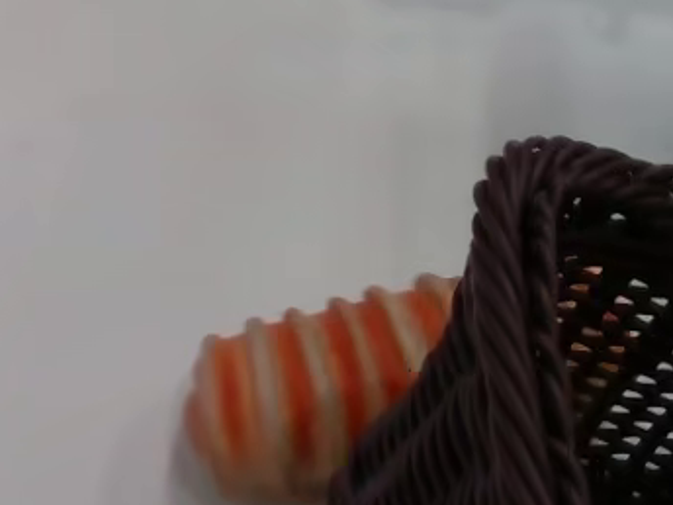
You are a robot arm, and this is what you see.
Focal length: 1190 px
1. What's the distance from my viewpoint to the point at (470, 108), in millimetres?
548 millimeters.
2. If you measured straight from the point at (501, 300) to the point at (611, 163) with a ruler, what would you get, in millimetres?
71 millimeters.
3. How much more depth does the point at (439, 8) have than the point at (214, 429), in millimetres?
202 millimeters.
4. From the viewpoint of this shot, is the bread located at (298, 384) under 970 millimeters away? (yes/no)
Yes.
5. Distance from the point at (470, 108) to the point at (439, 8), in millimetres?
75 millimeters.
